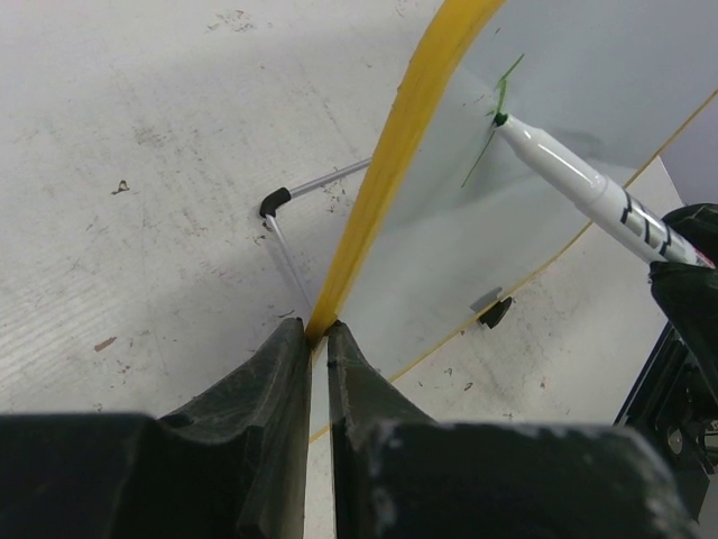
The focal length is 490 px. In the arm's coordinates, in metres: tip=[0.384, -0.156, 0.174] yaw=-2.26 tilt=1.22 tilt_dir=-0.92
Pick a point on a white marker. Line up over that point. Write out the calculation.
White marker: at (611, 208)
Going straight down, the gripper lands at: (179, 366)
Gap right in the picture ~ 0.041 m
Gap up in the picture ~ 0.025 m
Picture right, in the arm's axes = (cos(yaw), sin(yaw)) = (cos(-2.26), sin(-2.26)) = (-0.636, -0.772)
Picture up, in the arm's axes = (-sin(yaw), cos(yaw)) = (0.772, -0.636)
Move = gap right * picture right + gap up * picture up = 0.041 * (-0.636, -0.772) + 0.025 * (0.772, -0.636) = (-0.007, -0.048) m
Goal = tip + move = (0.384, -0.156) + (-0.007, -0.048) = (0.377, -0.204) m
Length of the move = sqrt((-0.007)**2 + (-0.048)**2) = 0.049 m
Lined up already (within 0.02 m)? 0.049 >= 0.02, so no
